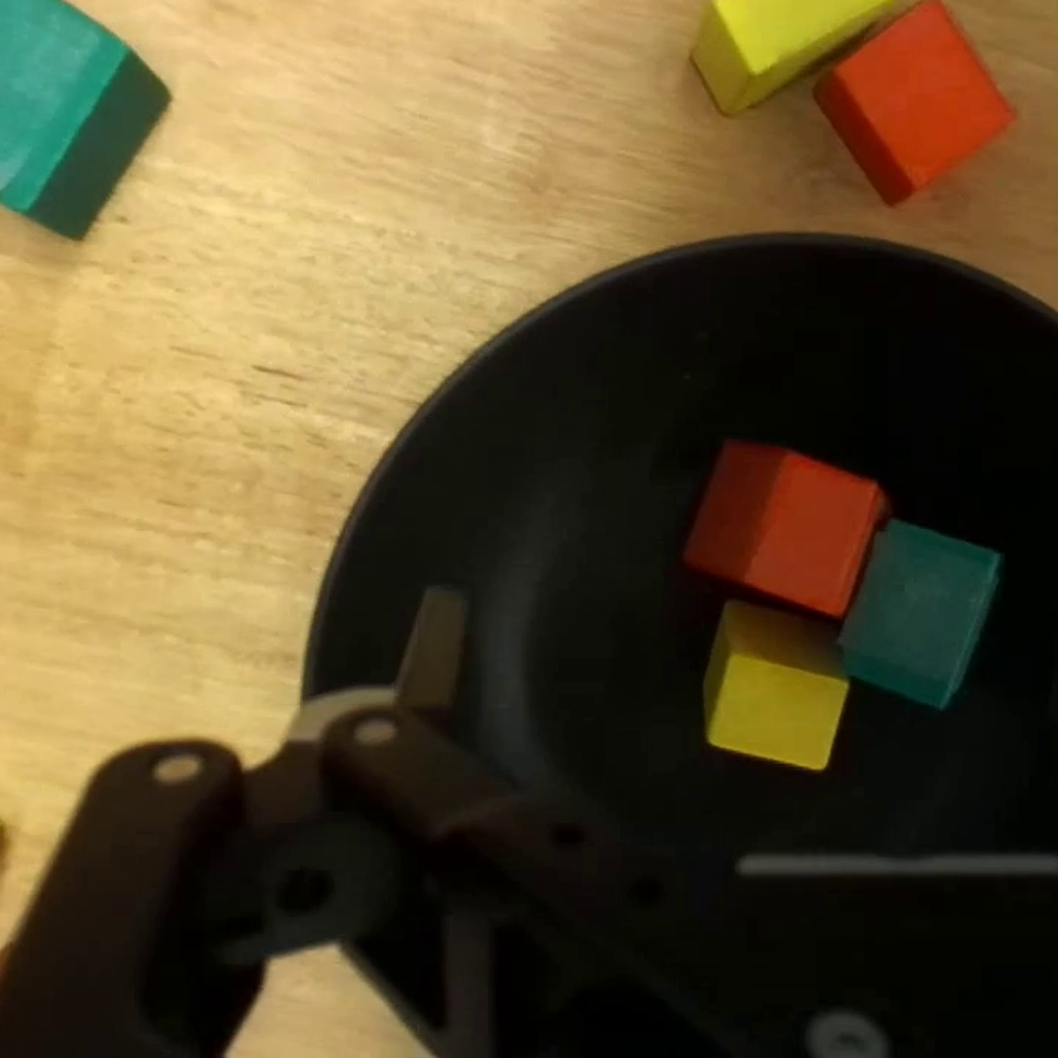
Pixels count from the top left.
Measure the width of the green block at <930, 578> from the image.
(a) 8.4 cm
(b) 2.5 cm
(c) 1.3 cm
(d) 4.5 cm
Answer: b
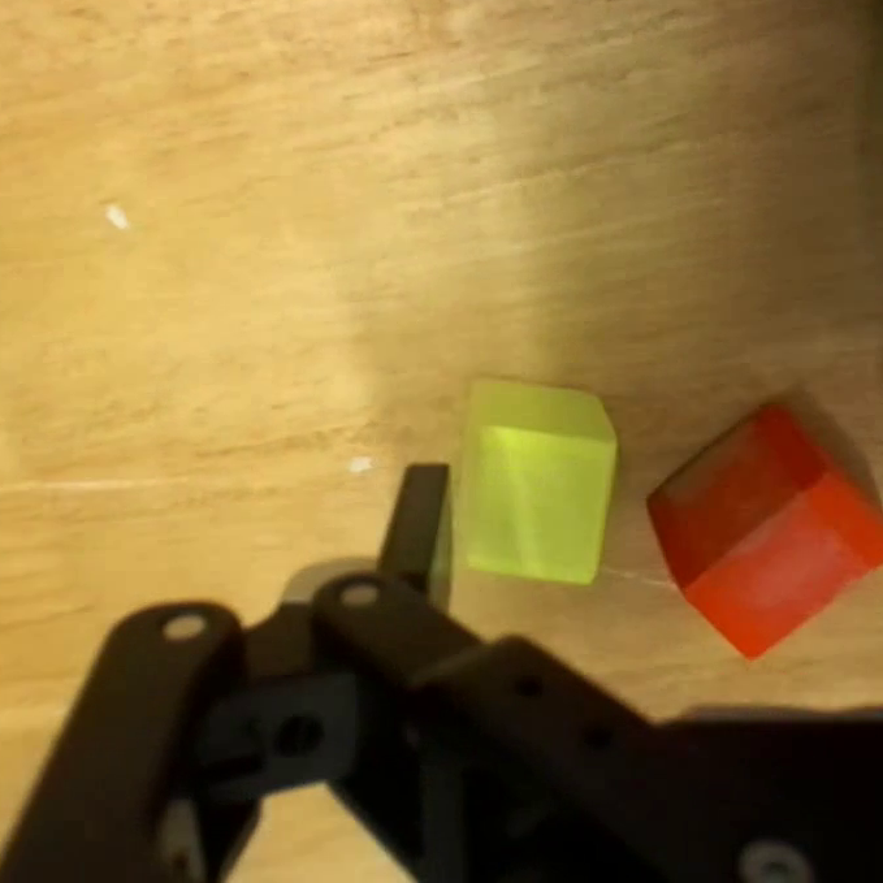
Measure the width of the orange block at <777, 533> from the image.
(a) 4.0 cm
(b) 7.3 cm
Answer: a
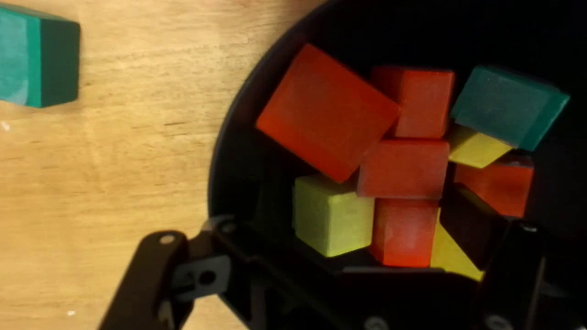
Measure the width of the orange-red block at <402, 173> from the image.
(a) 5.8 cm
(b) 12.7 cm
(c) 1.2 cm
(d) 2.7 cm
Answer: d
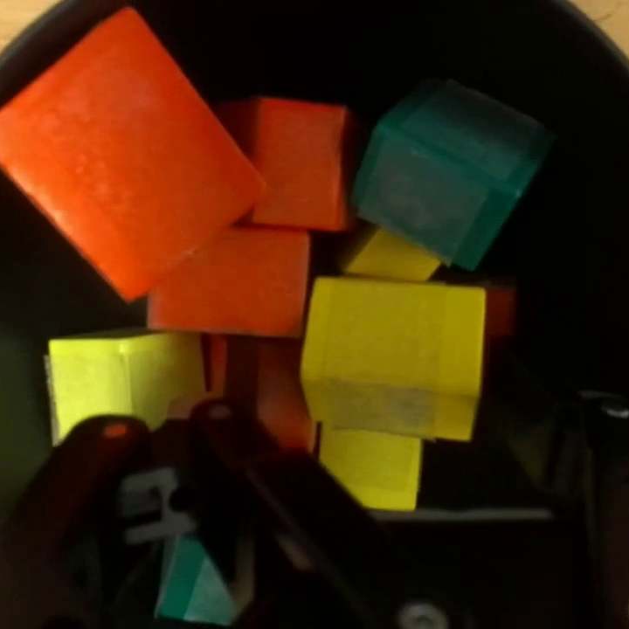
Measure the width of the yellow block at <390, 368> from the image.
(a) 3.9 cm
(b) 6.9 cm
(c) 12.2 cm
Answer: a
